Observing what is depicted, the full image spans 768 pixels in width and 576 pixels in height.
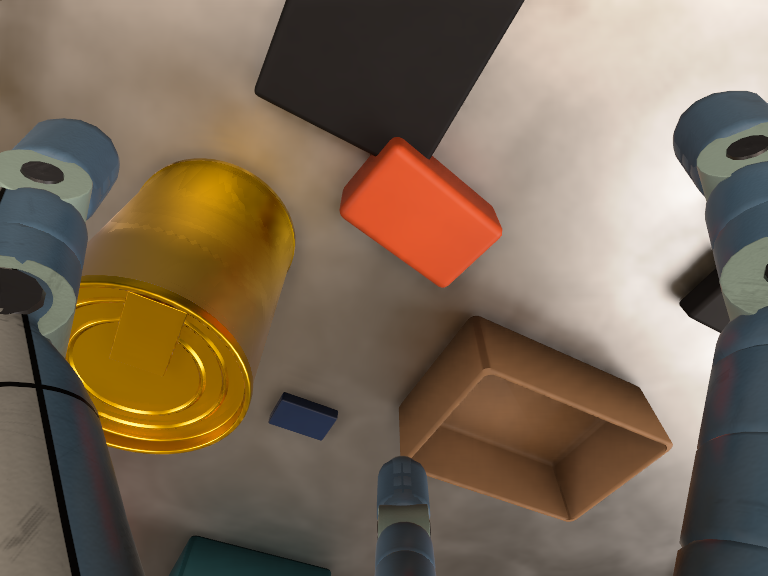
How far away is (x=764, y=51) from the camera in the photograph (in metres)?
0.156

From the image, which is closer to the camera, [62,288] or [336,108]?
[62,288]

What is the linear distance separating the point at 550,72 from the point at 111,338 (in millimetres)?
152

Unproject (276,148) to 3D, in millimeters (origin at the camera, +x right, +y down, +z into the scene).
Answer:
(-38, -49, 174)

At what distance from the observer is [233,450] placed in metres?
0.269

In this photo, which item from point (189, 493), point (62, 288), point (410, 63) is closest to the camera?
point (62, 288)

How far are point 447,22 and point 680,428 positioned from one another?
0.774ft

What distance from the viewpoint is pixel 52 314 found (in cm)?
6.8

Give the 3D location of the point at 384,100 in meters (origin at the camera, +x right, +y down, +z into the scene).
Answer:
(0.000, -0.058, 0.153)

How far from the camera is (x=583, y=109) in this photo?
0.166 metres

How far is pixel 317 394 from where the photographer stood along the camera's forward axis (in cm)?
24.4

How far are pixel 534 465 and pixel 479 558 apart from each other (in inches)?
4.55

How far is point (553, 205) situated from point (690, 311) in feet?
0.249

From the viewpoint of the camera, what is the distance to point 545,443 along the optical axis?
261 mm

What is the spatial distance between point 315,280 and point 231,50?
9.0 centimetres

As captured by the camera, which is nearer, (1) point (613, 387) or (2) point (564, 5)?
(2) point (564, 5)

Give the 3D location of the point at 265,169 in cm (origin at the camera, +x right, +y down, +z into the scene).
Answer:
(-4.3, -4.3, 17.8)

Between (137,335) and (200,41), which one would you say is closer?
(137,335)

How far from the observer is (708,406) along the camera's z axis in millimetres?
62

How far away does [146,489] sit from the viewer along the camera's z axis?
0.290m

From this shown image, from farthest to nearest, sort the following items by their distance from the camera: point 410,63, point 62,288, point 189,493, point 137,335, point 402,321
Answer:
point 189,493 > point 402,321 > point 410,63 > point 137,335 > point 62,288

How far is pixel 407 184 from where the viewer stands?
0.158 m

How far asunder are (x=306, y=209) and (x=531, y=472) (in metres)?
0.181
